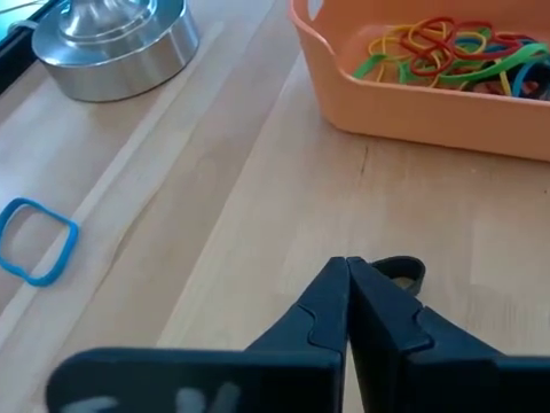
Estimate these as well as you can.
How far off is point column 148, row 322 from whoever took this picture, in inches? It's roughly 7.5 inches from the lens.
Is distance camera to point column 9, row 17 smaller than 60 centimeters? yes
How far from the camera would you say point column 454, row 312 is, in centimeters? Close to 16.7 centimeters.
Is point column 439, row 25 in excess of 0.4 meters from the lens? no
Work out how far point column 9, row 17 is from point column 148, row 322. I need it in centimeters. Roughly 38.3 centimeters in a straight line.
